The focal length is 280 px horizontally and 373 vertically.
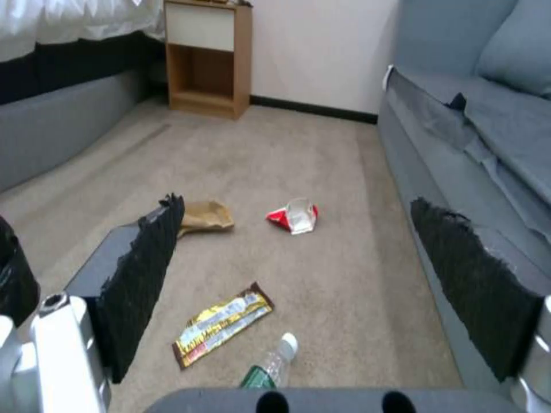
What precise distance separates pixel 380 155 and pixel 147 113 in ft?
4.04

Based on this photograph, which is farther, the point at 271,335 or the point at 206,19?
the point at 206,19

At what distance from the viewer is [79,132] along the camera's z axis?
3.513 feet

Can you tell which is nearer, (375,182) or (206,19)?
(375,182)

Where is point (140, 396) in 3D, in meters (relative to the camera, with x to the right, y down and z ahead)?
(-0.221, 0.232, 0.452)

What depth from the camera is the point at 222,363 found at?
1.663 feet

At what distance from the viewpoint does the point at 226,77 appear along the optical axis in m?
1.70

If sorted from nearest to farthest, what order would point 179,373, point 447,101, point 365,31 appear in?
point 179,373 → point 447,101 → point 365,31

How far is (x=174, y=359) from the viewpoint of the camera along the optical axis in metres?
0.51

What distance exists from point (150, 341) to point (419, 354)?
52.7 cm

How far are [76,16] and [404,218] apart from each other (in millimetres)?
1227

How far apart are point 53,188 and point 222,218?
57.4 cm

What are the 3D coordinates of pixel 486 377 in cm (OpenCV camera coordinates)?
(33.9, 20.7, 44.8)

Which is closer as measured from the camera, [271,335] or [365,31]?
[271,335]

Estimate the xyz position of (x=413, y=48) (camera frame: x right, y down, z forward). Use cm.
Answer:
(70.7, -61.5, 143.5)

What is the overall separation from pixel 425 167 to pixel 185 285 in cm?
68.3

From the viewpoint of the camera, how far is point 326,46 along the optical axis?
5.371ft

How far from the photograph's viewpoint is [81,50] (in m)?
1.06

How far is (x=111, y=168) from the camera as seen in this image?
1.02 m

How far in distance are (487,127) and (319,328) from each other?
1.453 ft

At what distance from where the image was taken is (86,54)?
3.596 ft

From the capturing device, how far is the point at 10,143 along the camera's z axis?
831 mm

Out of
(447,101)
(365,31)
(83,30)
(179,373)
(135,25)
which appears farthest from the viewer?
(365,31)
